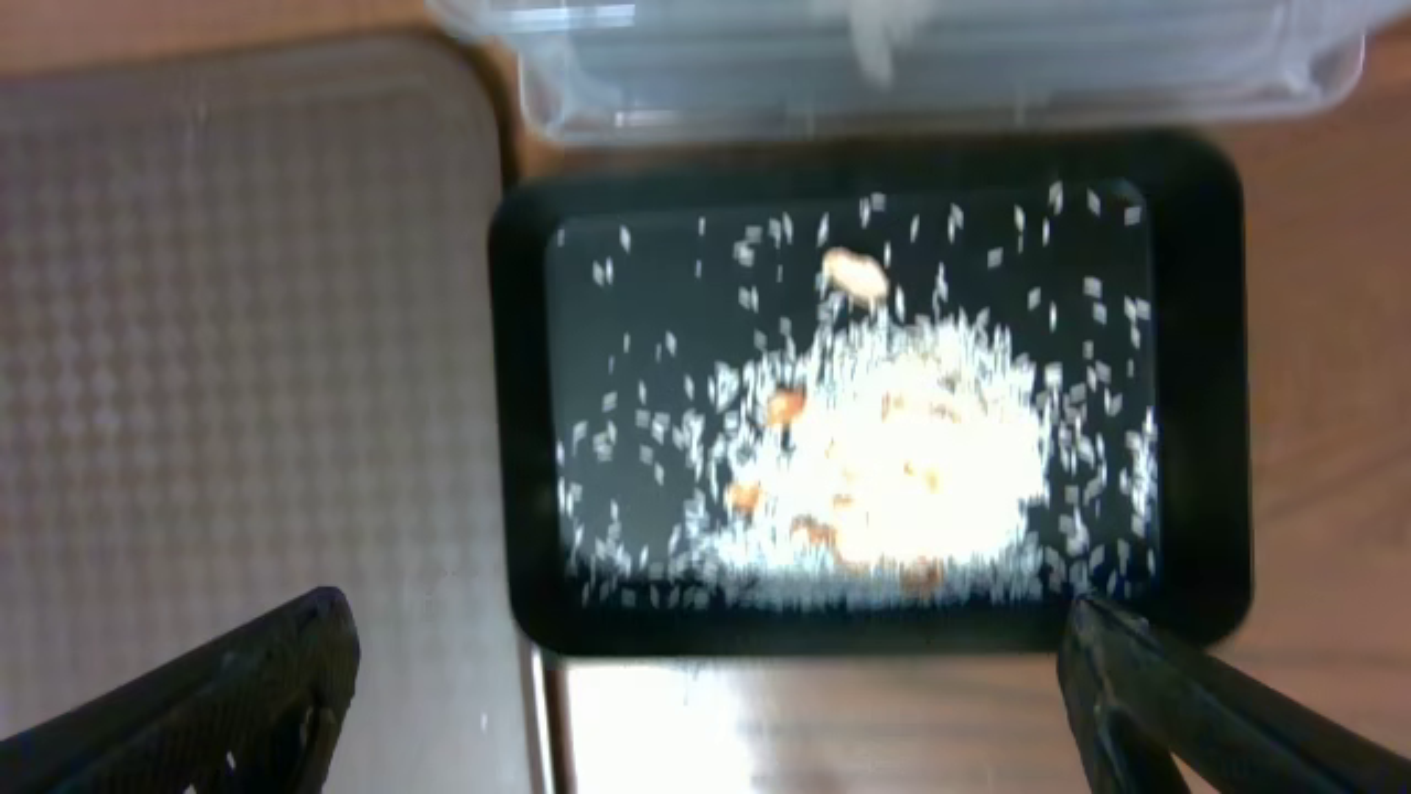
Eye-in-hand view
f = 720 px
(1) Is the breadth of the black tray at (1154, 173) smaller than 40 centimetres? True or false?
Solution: true
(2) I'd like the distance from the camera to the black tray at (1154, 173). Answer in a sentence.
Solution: Seen from the camera, the black tray at (1154, 173) lies at a depth of 27.4 centimetres.
